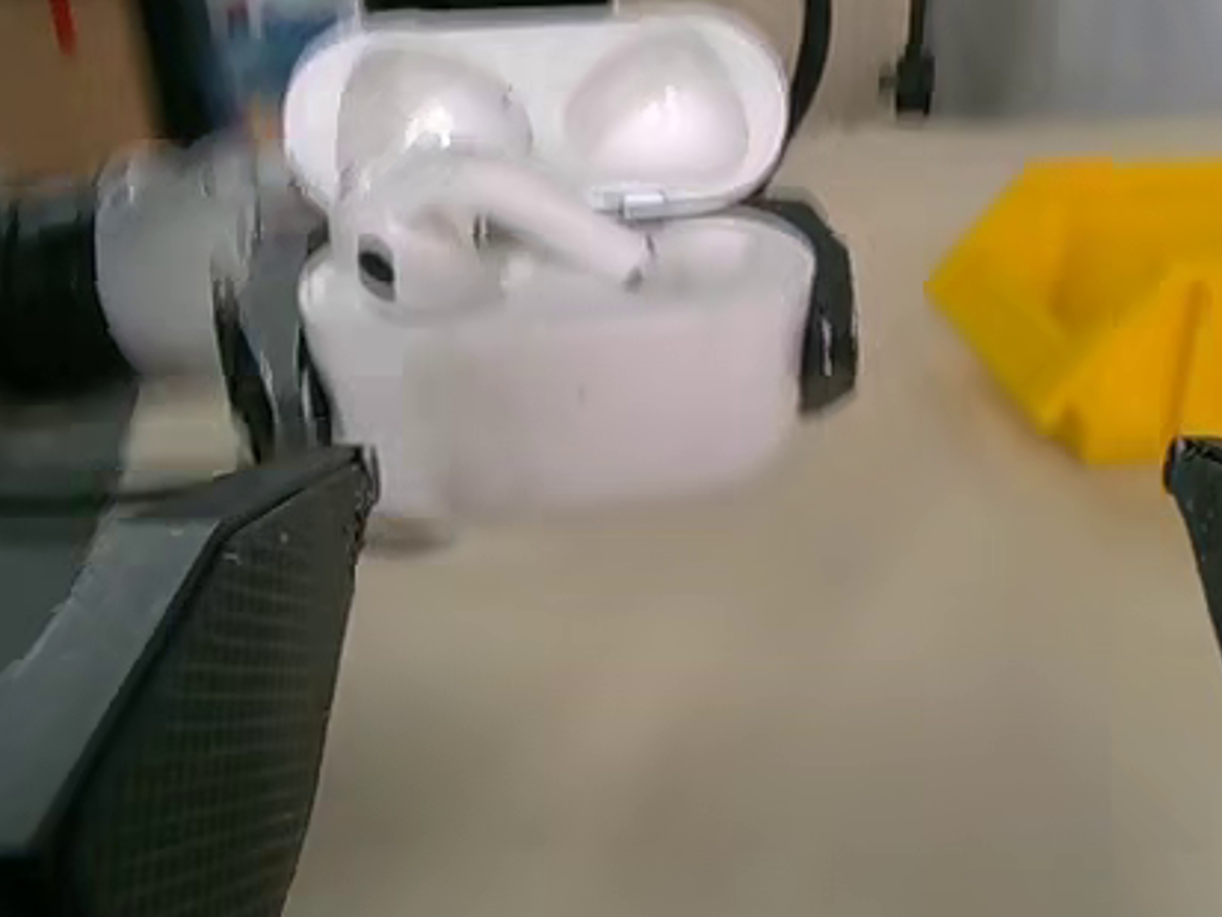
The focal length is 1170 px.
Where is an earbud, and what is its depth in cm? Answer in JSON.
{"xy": [658, 113], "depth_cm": 16.7}
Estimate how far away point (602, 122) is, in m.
0.168
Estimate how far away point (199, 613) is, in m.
0.067
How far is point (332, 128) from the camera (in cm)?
15.3
